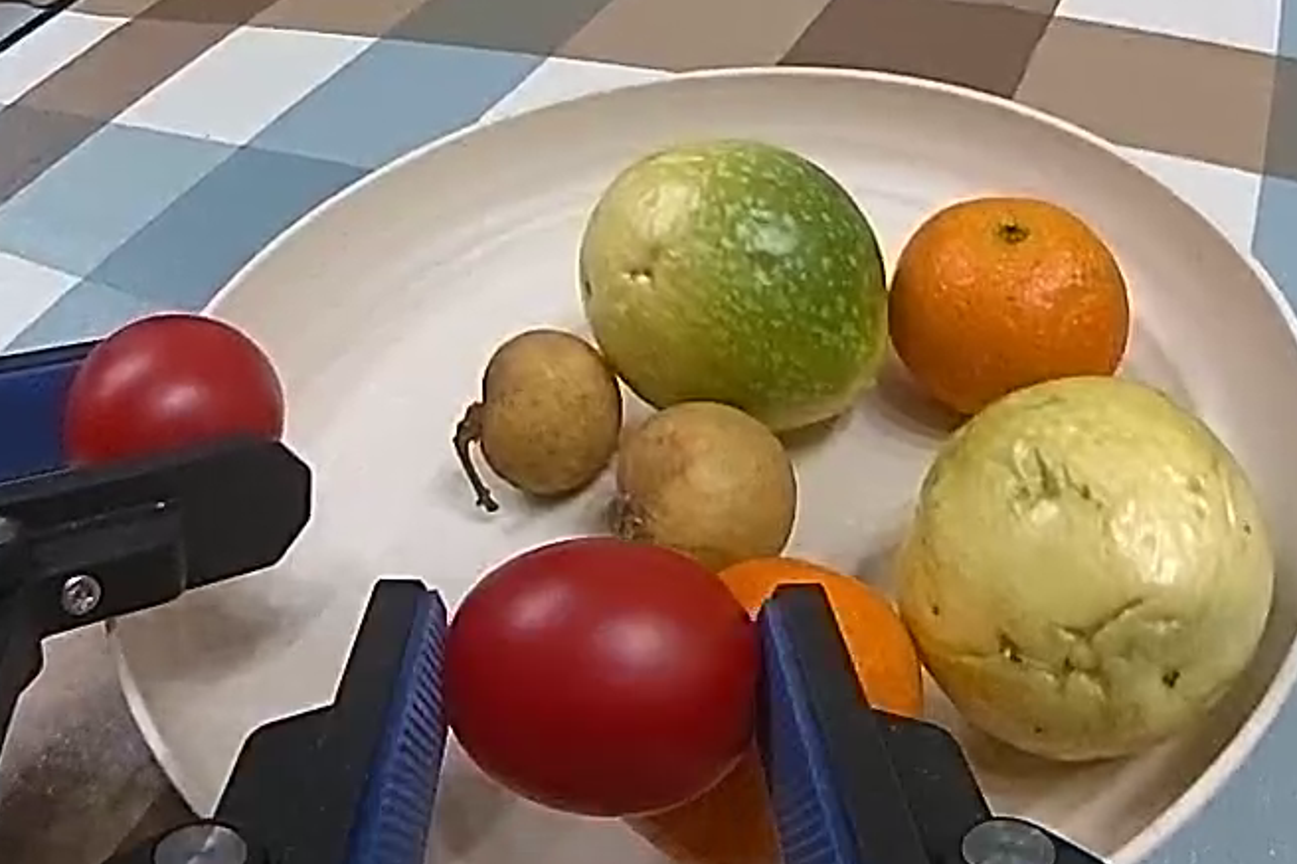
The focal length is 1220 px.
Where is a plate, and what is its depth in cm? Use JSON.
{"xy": [380, 305], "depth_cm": 24.7}
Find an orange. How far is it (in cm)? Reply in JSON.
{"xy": [1007, 287], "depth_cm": 18.4}
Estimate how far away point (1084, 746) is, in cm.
13.2
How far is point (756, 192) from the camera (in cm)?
18.4
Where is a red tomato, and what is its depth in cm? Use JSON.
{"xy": [600, 671], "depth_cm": 11.1}
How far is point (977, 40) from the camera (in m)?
0.314
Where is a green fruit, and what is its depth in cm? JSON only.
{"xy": [732, 269], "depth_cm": 18.1}
